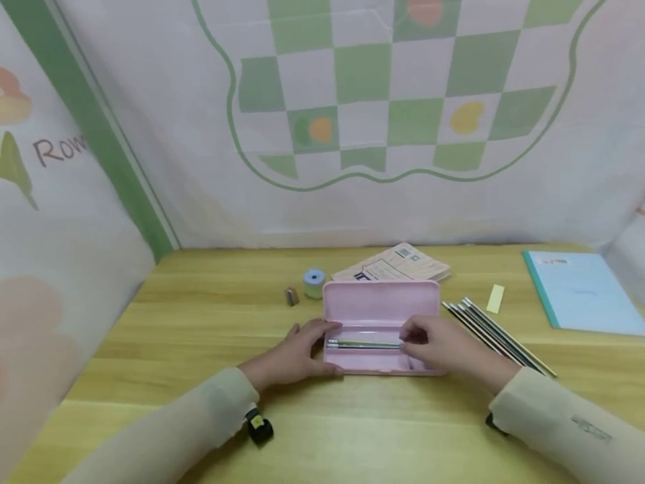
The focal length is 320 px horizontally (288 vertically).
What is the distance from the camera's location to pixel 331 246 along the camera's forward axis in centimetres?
81.6

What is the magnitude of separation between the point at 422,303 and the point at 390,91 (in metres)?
0.395

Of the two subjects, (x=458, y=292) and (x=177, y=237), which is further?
(x=177, y=237)

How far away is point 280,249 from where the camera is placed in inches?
32.35

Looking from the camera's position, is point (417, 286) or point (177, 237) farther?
point (177, 237)

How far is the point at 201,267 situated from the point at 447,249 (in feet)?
1.918

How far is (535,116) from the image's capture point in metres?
0.526

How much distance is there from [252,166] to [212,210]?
0.500 feet

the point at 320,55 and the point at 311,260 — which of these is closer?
the point at 320,55

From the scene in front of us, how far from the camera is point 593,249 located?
684 mm

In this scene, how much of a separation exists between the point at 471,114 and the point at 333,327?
1.502ft

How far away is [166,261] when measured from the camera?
789 mm

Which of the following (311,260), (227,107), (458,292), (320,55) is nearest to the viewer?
(320,55)

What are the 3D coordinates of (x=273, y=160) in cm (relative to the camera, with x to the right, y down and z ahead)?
(-9.3, -16.9, 60.2)

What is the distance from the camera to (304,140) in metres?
0.571

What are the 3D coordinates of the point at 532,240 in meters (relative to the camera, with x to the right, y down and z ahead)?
(0.466, -0.003, 0.718)

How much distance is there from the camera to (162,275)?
2.459 feet

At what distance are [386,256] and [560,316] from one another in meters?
0.337

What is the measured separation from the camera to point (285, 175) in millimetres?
620

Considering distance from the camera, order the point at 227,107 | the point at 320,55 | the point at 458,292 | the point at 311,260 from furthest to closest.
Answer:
the point at 311,260
the point at 458,292
the point at 227,107
the point at 320,55

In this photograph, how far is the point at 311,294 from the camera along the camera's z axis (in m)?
0.657

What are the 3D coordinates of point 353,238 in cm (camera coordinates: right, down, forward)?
(7.6, -0.9, 78.9)

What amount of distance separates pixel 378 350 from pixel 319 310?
0.145 metres
